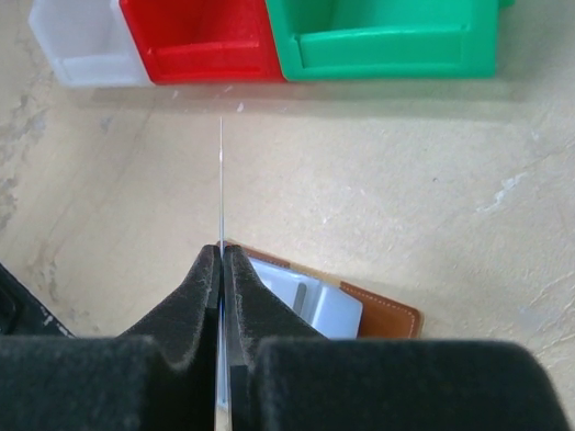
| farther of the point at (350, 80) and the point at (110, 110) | The point at (110, 110) |
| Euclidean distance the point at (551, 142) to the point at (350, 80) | 12.1 centimeters |
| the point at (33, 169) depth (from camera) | 46.9 centimeters |
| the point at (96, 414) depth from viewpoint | 3.0 centimeters |
